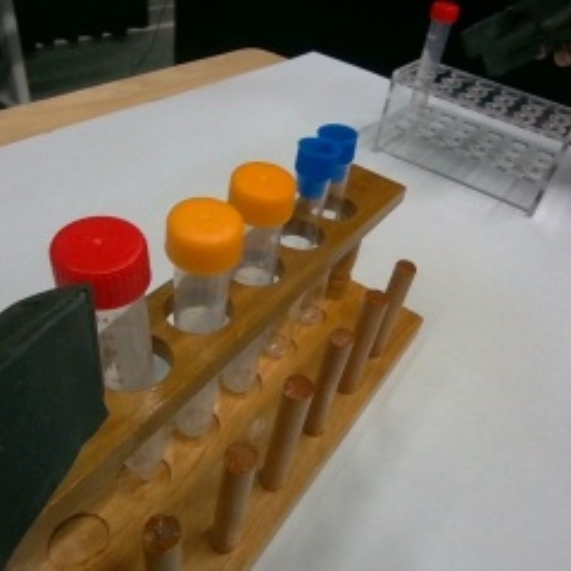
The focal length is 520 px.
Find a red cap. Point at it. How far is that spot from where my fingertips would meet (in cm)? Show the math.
Where the fingertips would meet: pixel (341, 320), depth: about 11.4 cm
Red cap: pixel (98, 258), depth: about 11.6 cm
Forward = object depth - fingertip depth = 11.6 - 11.4 = 0.2 cm
Right of the fingertips: about -5.4 cm
Down from the fingertips: about -1.4 cm
Distance = sqrt(forward^2 + right^2 + down^2) = sqrt(0.2^2 + (-5.4)^2 + (-1.4)^2) = 5.6 cm
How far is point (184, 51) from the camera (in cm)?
157.2
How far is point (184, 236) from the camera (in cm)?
13.4
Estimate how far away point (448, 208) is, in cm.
42.3
